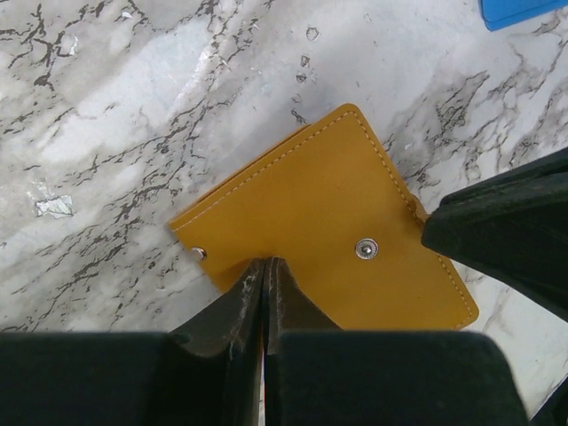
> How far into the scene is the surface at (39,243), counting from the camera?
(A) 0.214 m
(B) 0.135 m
B
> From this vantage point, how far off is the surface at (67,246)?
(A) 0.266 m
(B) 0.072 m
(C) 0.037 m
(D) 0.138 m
D
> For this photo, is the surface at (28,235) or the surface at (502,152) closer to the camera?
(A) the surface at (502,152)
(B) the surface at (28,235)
B
